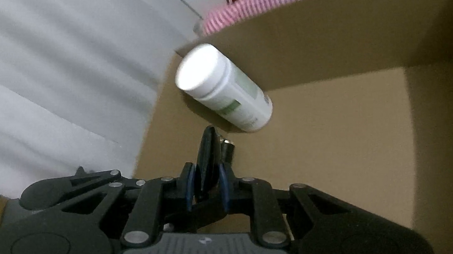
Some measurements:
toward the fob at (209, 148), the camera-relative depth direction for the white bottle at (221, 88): closer
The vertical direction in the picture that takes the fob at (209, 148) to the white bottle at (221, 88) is up.
